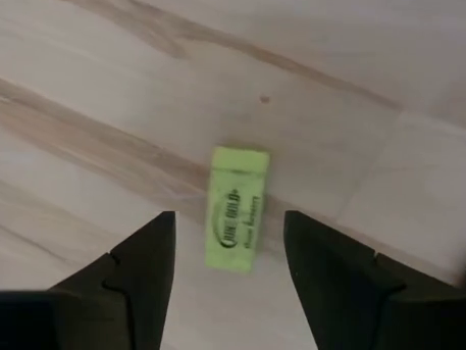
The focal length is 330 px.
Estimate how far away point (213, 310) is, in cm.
14.8
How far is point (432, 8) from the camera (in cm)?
9.4
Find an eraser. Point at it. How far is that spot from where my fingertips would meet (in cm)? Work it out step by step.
Where the fingertips would meet: pixel (229, 223), depth: about 10.9 cm
Eraser: pixel (237, 209), depth: about 12.4 cm
Ahead = object depth - fingertip depth = 12.4 - 10.9 = 1.5 cm
Right of the fingertips: about 0.4 cm
Down from the fingertips: about -0.3 cm
Straight-line distance = sqrt(ahead^2 + right^2 + down^2) = sqrt(1.5^2 + 0.4^2 + (-0.3)^2) = 1.6 cm
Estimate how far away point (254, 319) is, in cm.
14.4
